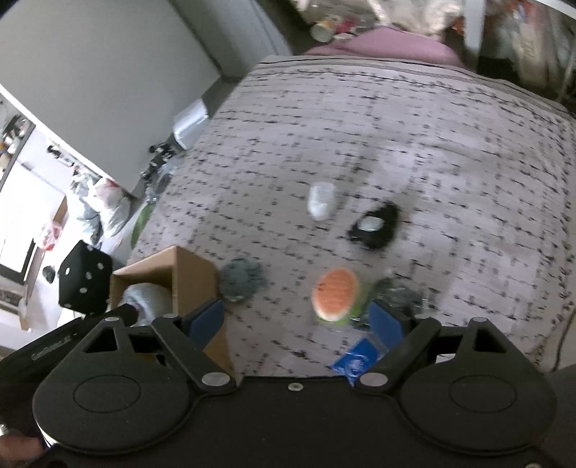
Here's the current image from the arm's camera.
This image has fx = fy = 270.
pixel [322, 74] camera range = 463 millimeters
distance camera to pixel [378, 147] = 366 millimeters
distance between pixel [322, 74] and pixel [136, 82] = 1141 millimeters
